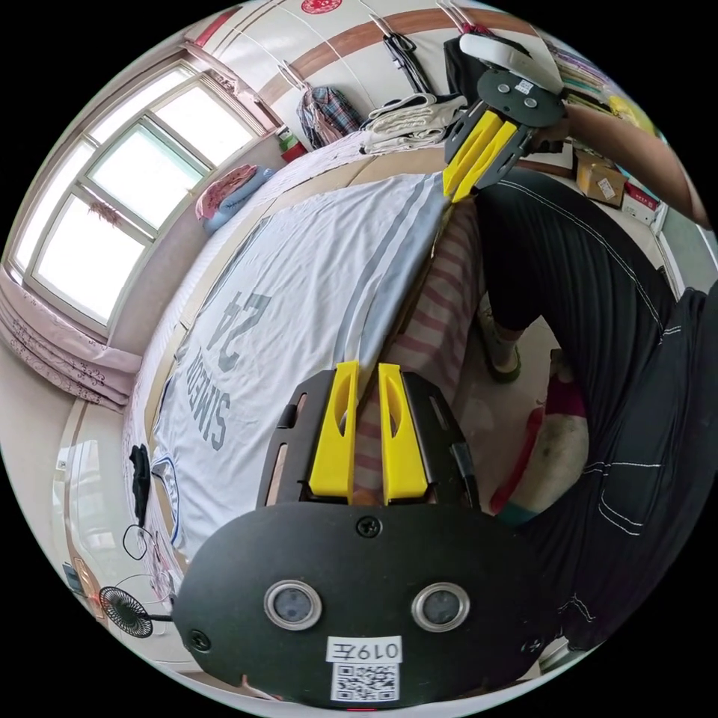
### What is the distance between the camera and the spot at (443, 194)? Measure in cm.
33.9 centimeters

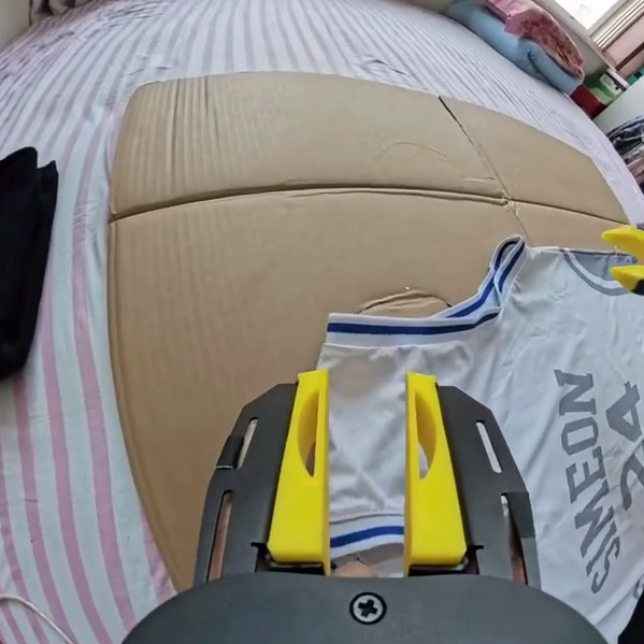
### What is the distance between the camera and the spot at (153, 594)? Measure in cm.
21.5 centimeters

